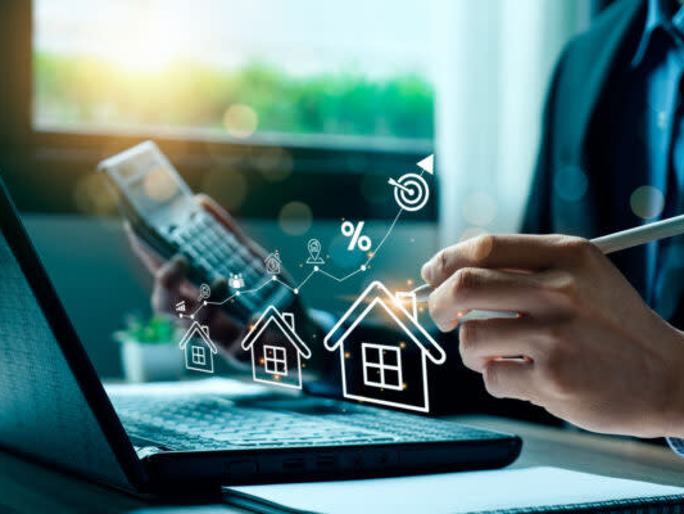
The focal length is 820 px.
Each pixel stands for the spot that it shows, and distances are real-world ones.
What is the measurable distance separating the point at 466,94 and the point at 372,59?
9.1 inches

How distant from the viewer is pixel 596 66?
1289 mm

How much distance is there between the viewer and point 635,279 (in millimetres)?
1186

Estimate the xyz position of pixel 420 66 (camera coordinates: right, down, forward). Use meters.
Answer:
(0.18, -0.44, 1.91)

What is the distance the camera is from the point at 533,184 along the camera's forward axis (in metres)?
1.40

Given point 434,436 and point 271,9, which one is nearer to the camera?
point 434,436

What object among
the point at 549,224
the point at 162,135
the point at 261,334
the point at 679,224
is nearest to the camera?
the point at 679,224

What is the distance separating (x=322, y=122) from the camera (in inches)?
72.0

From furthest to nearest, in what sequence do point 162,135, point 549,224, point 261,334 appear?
point 162,135
point 549,224
point 261,334

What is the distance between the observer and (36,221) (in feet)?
5.00

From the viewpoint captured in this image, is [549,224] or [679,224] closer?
[679,224]

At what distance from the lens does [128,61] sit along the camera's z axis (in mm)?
1671

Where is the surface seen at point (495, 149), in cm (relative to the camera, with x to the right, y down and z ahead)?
(35, -24, 185)

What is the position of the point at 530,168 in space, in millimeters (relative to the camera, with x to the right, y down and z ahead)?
(432, -201, 1874)

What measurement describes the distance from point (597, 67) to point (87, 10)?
97 centimetres

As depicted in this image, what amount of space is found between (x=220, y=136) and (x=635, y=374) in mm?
1277

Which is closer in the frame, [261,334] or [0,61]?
[261,334]

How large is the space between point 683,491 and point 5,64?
1.42m

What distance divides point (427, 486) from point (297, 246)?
235 millimetres

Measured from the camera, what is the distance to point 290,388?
714mm

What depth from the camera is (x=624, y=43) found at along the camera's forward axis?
1250 millimetres

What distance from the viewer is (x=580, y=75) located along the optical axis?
1.35 m

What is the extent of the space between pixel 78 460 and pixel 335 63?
142 cm
